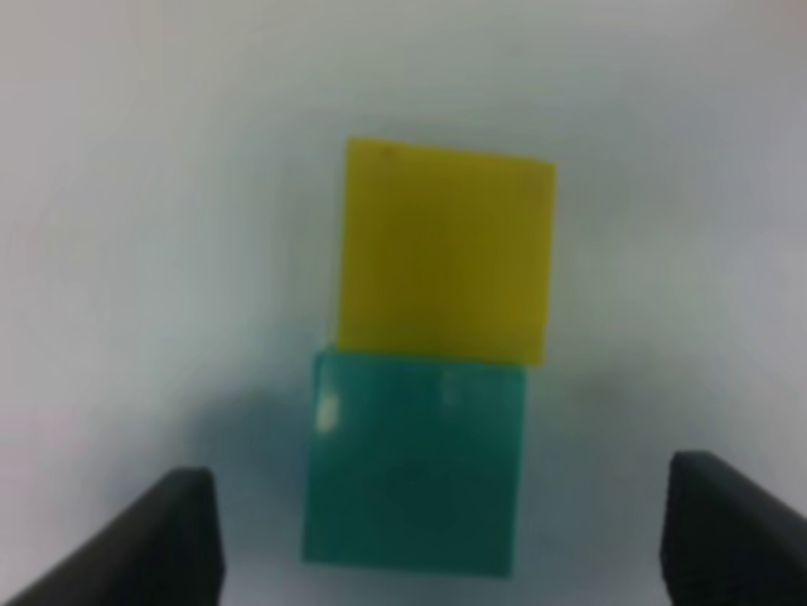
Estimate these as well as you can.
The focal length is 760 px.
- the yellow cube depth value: 0.139 m
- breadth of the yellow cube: 0.038 m
